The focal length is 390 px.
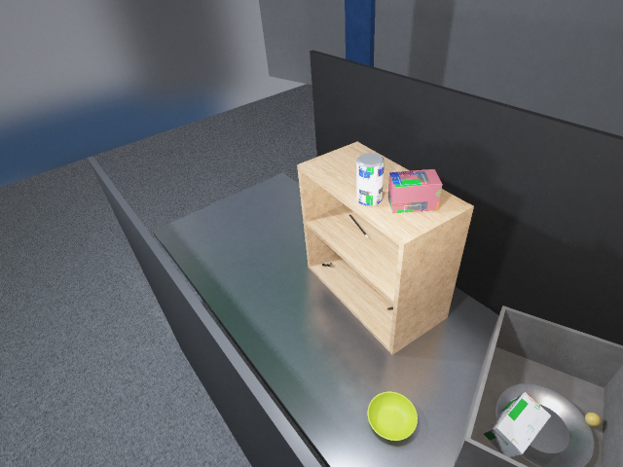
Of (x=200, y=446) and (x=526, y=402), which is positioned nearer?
(x=526, y=402)

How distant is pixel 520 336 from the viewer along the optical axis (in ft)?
3.54

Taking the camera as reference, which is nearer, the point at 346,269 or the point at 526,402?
the point at 526,402

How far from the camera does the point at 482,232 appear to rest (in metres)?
1.45

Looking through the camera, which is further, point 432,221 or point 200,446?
point 200,446

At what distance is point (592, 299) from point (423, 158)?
73.0 cm

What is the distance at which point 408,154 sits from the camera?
62.03 inches

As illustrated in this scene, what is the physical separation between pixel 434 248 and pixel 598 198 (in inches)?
20.26

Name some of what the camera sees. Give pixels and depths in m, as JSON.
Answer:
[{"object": "can", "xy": [369, 179], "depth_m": 0.943}, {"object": "bowl", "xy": [392, 415], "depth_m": 1.018}, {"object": "plate", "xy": [559, 433], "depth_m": 0.954}, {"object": "box", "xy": [414, 191], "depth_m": 0.928}]

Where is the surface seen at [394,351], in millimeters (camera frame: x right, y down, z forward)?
(247, 351, 1156)

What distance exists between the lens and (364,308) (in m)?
1.28

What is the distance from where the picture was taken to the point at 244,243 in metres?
1.60

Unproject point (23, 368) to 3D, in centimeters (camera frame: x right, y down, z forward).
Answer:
(-161.7, 75.8, 219.2)

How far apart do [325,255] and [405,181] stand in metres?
0.60

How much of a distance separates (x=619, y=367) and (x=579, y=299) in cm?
32.0

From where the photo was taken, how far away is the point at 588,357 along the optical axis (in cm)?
100.4

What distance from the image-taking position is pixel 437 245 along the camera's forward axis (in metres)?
0.97

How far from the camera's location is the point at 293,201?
5.933 feet
